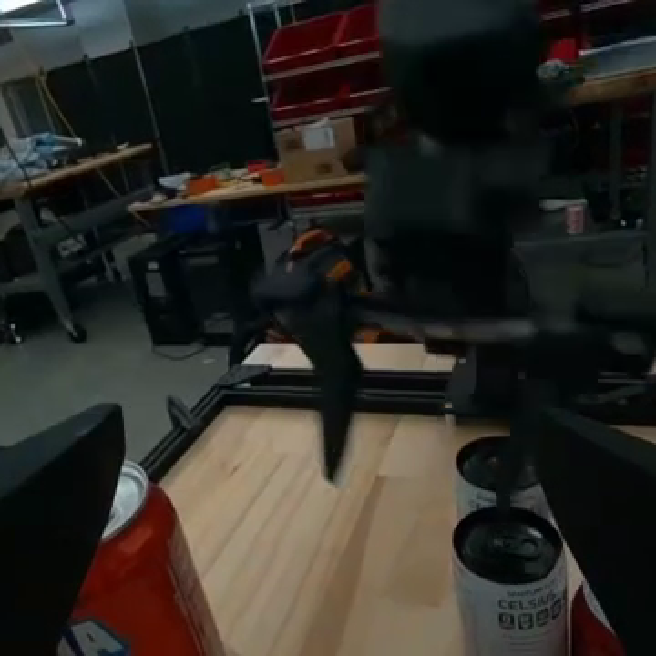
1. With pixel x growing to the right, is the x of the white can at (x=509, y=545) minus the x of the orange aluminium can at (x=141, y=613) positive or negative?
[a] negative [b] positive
b
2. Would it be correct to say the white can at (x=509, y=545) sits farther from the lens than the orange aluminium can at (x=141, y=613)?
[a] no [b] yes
b
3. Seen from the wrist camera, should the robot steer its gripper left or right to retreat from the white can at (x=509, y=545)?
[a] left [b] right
a
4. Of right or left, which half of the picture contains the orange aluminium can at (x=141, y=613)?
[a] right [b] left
b
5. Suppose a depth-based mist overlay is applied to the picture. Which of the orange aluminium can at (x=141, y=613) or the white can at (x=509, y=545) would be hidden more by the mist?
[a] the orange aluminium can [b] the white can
b
